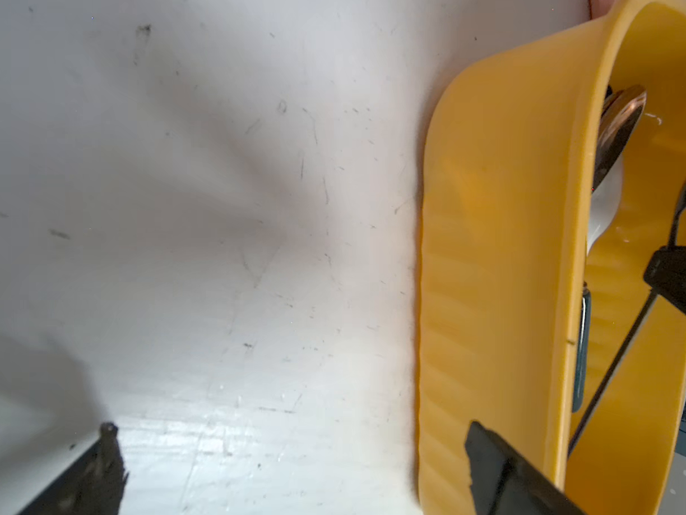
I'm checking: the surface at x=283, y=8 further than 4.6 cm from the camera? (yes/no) Yes
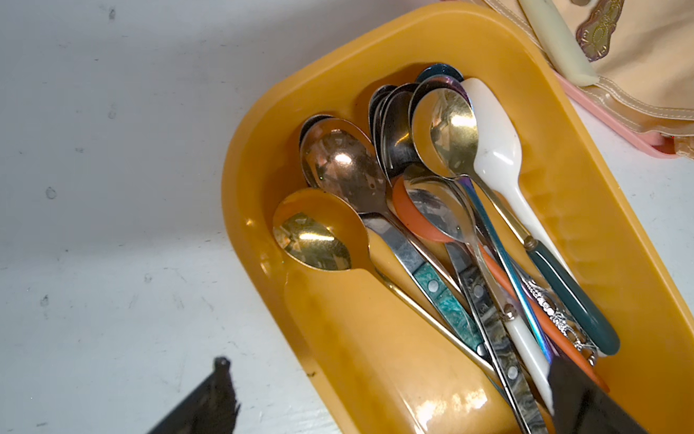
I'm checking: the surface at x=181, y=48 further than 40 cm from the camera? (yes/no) No
